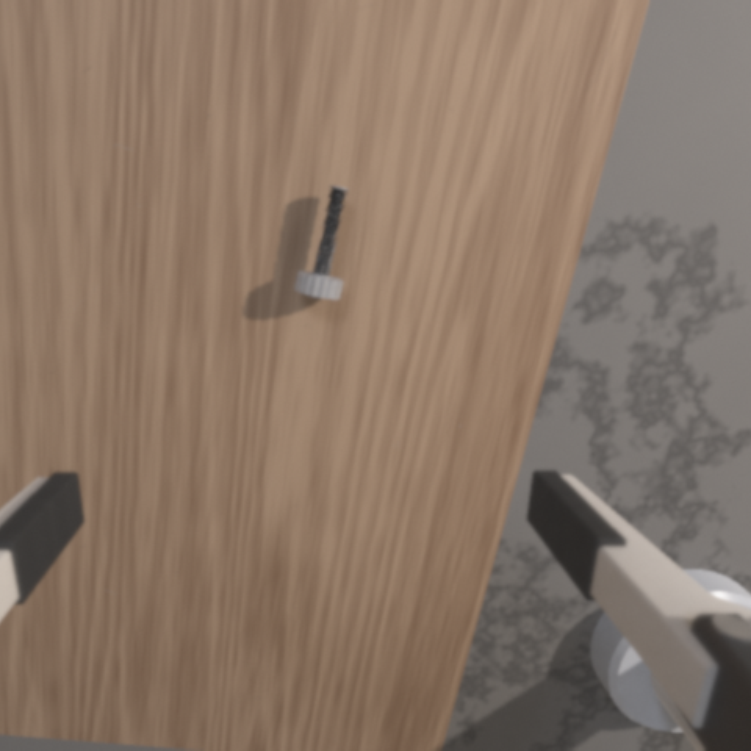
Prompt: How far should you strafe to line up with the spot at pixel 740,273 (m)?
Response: Right: 0.189 metres.

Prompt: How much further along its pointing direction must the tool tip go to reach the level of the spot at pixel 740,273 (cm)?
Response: 12.1 centimetres.

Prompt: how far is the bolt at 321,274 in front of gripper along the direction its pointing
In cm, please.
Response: 10.7 centimetres.

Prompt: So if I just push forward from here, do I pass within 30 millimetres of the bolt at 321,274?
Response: No.

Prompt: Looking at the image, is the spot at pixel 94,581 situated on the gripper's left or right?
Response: Left.

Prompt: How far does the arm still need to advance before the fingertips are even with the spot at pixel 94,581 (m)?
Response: 0.120 metres.

